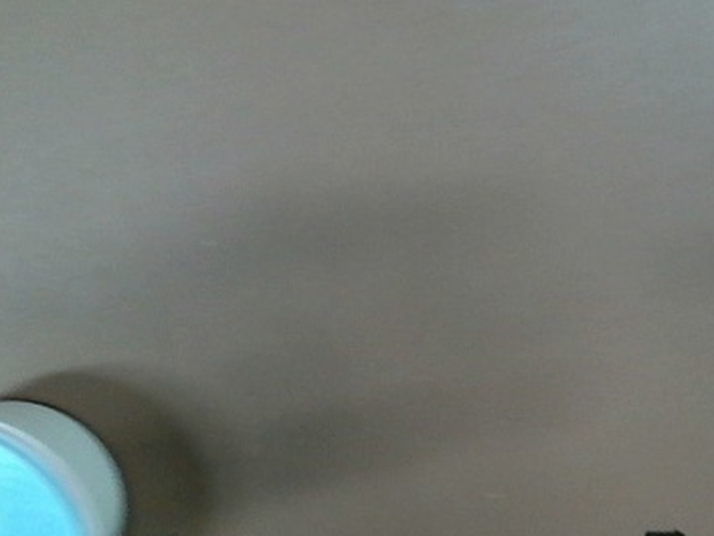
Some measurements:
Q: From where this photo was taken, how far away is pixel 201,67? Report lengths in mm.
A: 351 millimetres
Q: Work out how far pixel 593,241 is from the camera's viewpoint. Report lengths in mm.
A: 333 millimetres
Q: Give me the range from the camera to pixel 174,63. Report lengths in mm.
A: 353 millimetres
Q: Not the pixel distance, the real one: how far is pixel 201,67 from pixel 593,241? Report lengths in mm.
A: 187 millimetres
